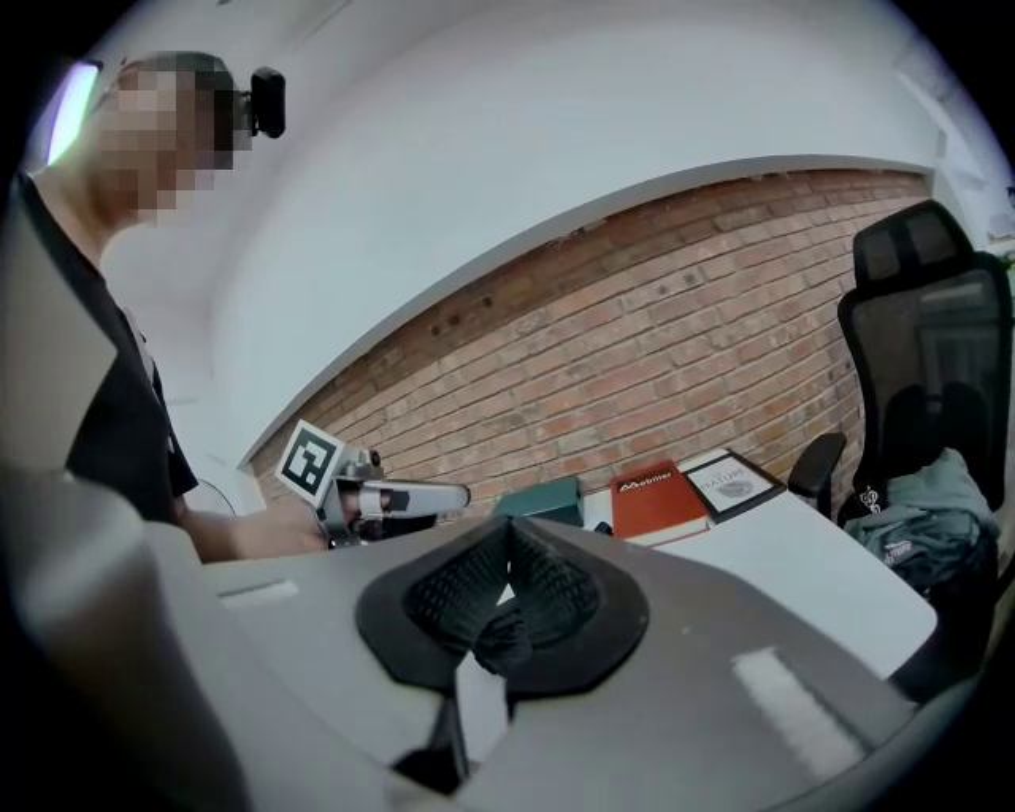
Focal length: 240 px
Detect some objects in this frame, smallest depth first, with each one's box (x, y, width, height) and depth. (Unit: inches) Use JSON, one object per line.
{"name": "red book", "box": [611, 462, 98, 84], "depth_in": 16.2}
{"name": "green box", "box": [493, 476, 91, 52], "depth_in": 21.5}

